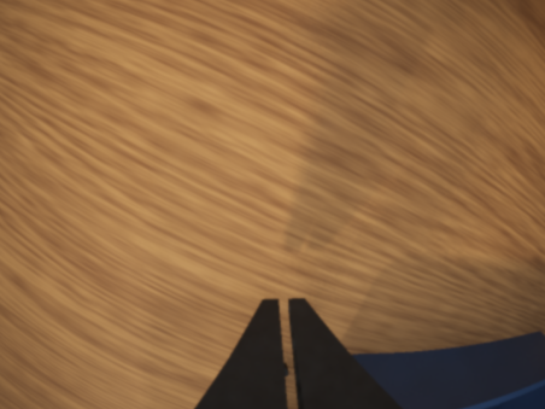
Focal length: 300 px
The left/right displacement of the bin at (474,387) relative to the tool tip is 10.4cm right.
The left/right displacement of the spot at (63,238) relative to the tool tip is 10.9cm left.
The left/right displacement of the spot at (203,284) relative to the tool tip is 3.6cm left.
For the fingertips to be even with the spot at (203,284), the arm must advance 1.6cm.
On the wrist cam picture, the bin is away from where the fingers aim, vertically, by 6.1cm down.
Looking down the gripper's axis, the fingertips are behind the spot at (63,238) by 1.6cm.
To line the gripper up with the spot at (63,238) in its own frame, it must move 1.7cm up.
